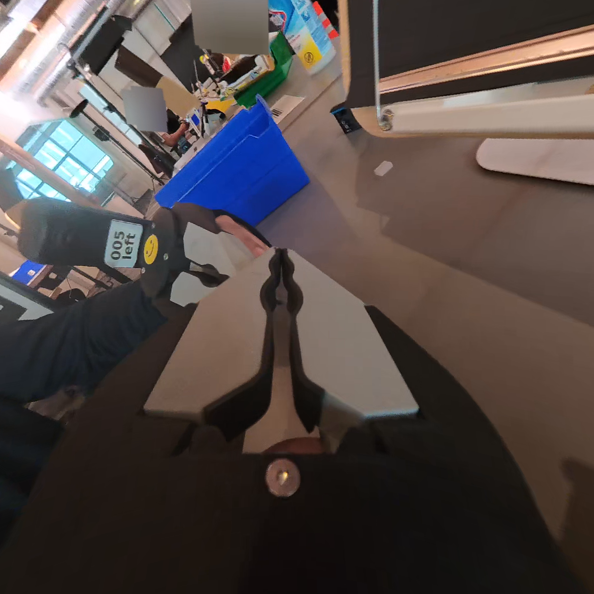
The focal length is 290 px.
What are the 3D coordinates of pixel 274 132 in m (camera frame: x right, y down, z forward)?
(-0.028, -0.201, 0.338)

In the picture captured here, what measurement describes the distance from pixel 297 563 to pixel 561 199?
0.233 m

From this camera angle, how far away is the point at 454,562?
1.77 inches

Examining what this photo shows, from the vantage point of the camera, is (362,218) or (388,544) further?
(362,218)

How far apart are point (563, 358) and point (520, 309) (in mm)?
30

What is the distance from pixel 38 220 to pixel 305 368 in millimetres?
204

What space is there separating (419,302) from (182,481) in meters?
0.184

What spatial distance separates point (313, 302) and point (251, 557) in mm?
65

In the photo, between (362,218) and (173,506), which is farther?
(362,218)

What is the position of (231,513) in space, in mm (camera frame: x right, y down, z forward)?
(-10, 33, 47)

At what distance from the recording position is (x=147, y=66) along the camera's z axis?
139.6 cm

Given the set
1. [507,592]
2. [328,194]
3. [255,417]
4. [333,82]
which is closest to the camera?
[507,592]

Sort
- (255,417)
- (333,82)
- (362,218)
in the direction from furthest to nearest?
(333,82), (362,218), (255,417)

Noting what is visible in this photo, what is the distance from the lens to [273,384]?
9.42 inches

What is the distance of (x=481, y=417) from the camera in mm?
67

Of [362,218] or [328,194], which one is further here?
[328,194]

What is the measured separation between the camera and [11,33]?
2.913m

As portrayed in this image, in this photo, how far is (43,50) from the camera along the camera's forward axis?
405.5cm

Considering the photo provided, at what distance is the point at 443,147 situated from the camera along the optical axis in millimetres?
272

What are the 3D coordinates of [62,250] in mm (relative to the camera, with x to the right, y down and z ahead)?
(-161, -32, 188)

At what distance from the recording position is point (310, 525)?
0.047m

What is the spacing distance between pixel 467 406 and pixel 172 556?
0.063 meters

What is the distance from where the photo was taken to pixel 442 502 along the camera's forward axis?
0.166 ft
